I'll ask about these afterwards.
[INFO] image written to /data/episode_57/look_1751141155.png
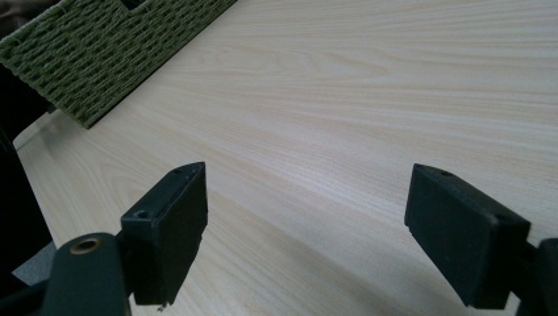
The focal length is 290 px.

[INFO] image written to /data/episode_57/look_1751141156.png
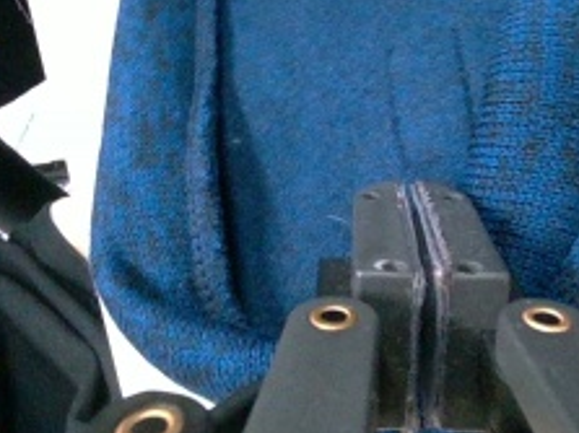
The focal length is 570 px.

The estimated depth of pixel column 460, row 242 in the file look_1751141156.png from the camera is 0.083 meters.
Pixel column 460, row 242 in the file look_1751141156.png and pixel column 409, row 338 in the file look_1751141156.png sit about 0.017 meters from each other.
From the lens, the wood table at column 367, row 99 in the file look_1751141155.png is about 0.190 meters away.
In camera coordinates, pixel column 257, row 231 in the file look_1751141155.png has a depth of 0.162 meters.
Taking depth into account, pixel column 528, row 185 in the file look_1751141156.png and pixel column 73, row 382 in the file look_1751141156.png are 0.229 meters apart.
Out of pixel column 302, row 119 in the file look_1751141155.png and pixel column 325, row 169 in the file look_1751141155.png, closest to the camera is pixel column 325, row 169 in the file look_1751141155.png.
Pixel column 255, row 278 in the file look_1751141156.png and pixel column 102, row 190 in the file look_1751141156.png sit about 0.057 meters from each other.
